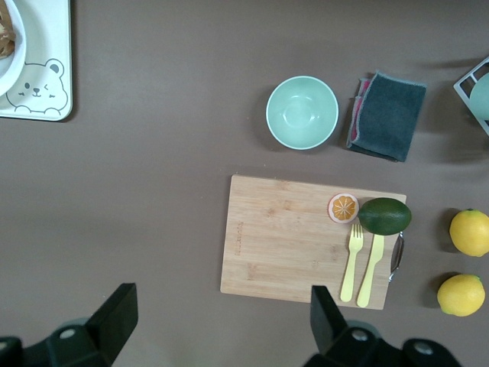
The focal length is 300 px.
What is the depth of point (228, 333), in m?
0.620
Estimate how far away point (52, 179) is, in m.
0.576
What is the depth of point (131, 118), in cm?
55.4
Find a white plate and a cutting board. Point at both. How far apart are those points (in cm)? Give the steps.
White plate: at (12, 64), depth: about 54.1 cm
Cutting board: at (286, 248), depth: about 57.1 cm
Difference across the image: about 61.4 cm
Depth difference = 57.1 - 54.1 = 3.0 cm
Total distance = sqrt(difference across the image^2 + depth difference^2) = sqrt(61.4^2 + 3.0^2) = 61.5 cm
